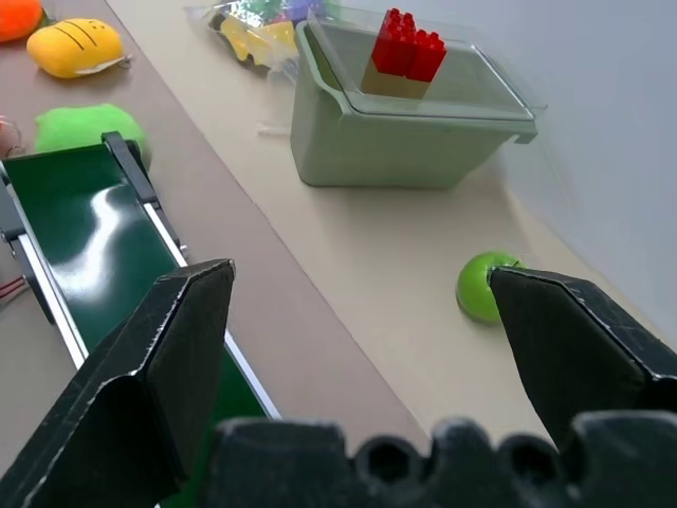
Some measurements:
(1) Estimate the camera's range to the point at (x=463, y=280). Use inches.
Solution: 18 inches
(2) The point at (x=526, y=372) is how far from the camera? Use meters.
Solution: 0.09 meters
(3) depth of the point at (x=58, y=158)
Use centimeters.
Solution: 35 centimeters
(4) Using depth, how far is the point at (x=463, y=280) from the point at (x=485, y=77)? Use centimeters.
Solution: 26 centimeters
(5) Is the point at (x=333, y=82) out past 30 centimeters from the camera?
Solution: yes
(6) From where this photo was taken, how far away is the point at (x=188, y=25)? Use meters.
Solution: 0.64 meters
